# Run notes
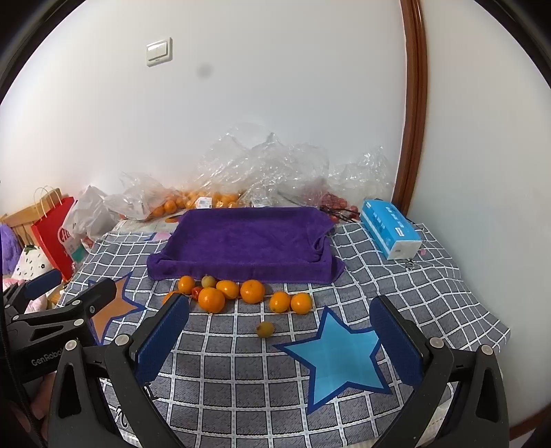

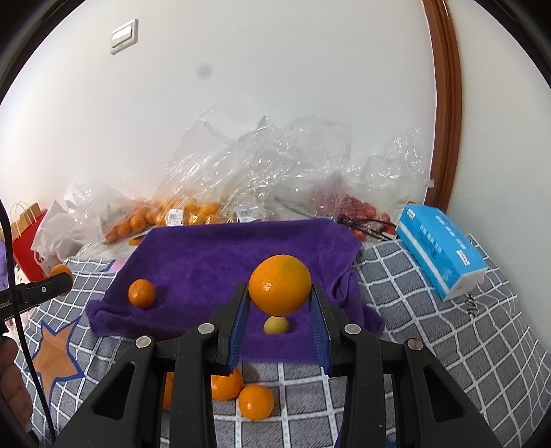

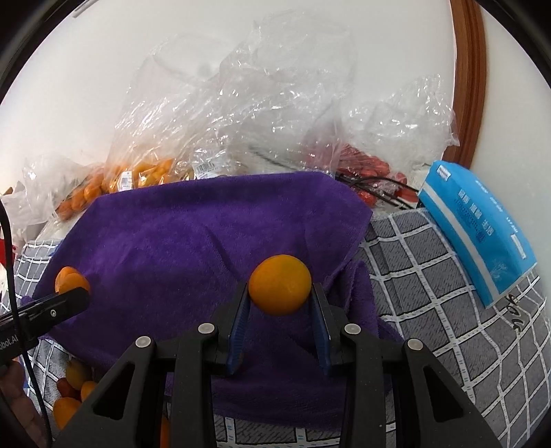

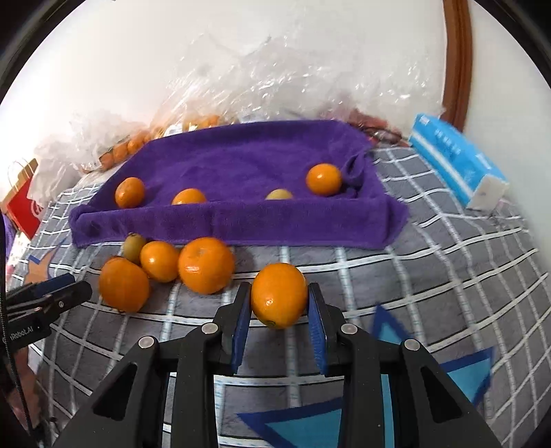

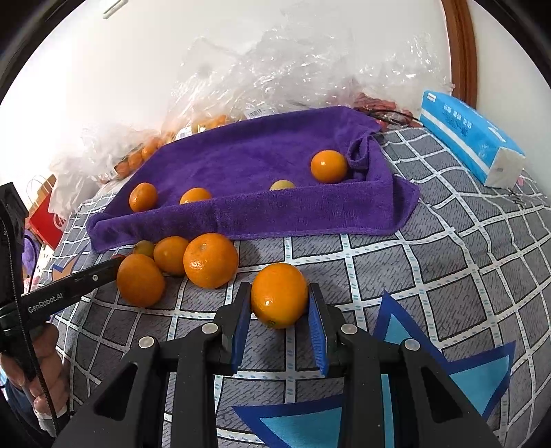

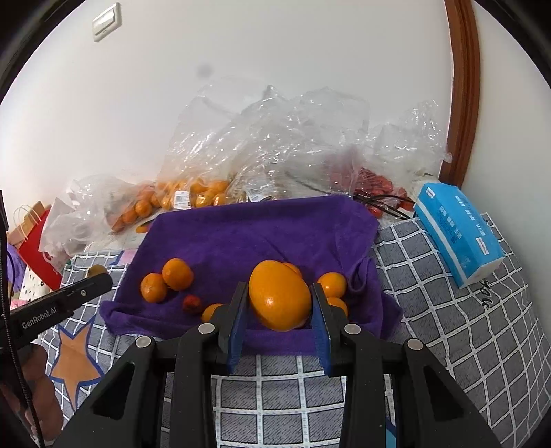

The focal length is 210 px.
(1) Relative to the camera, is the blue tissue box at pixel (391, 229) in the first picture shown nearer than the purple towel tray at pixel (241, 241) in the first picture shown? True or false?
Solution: true
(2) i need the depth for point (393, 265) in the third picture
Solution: 0.168 m
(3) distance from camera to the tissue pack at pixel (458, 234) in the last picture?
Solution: 0.199 m
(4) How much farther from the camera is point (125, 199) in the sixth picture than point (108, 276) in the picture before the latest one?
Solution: 0.220 m
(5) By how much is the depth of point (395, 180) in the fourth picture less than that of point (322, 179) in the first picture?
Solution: 0.266 m
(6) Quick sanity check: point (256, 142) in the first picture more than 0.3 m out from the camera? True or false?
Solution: true
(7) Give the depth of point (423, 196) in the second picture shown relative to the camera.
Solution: 0.492 m
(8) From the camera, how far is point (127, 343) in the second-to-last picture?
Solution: 0.121 m
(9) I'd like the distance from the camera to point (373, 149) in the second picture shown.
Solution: 0.433 m
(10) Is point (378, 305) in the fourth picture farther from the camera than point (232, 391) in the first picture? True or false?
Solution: false
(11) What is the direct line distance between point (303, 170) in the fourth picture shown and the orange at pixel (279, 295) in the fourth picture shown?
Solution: 0.175 m
